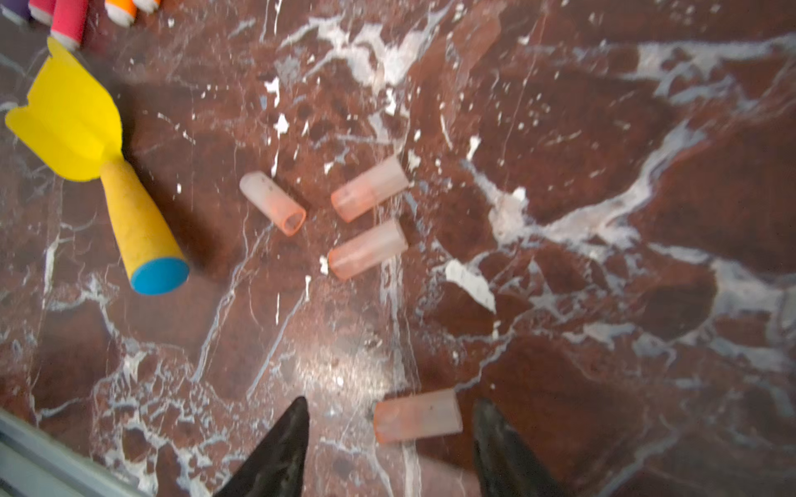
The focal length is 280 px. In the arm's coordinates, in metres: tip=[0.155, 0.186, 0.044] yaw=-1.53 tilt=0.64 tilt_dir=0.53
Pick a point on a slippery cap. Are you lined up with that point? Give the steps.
Slippery cap: pixel (417, 415)
Spot straight below the gripper: (411, 374)
Offset right in the image ≈ 0.006 m
Offset up in the image ≈ -0.012 m
Image right, in the arm's axes = (cos(yaw), sin(yaw)) = (cos(-1.53), sin(-1.53)) = (0.041, -0.999)
Image up, in the arm's axes = (-sin(yaw), cos(yaw)) = (0.999, 0.041)
Move = offset right × image right + offset up × image up = 0.006 × (0.041, -0.999) + (-0.012) × (0.999, 0.041) = (-0.012, -0.006) m
New position = tip + move = (0.155, 0.186) + (-0.012, -0.006) = (0.143, 0.180) m
Distance to move = √((-0.012)² + (-0.006)²) = 0.013 m
Lined up (within 0.02 m)? 0.013 < 0.02, so yes
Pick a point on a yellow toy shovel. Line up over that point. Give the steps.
Yellow toy shovel: pixel (86, 130)
Spot straight below the gripper: (411, 374)
Offset right in the image ≈ -0.235 m
Offset up in the image ≈ 0.143 m
Image right, in the arm's axes = (cos(yaw), sin(yaw)) = (cos(-1.53), sin(-1.53)) = (0.041, -0.999)
Image up, in the arm's axes = (-sin(yaw), cos(yaw)) = (0.999, 0.041)
Move = offset right × image right + offset up × image up = -0.235 × (0.041, -0.999) + 0.143 × (0.999, 0.041) = (0.133, 0.241) m
New position = tip + move = (0.155, 0.186) + (0.133, 0.241) = (0.288, 0.427) m
Distance to move = √(0.133² + 0.241²) = 0.275 m
Lined up before the move (within 0.02 m)? 0.275 ≥ 0.02, so no
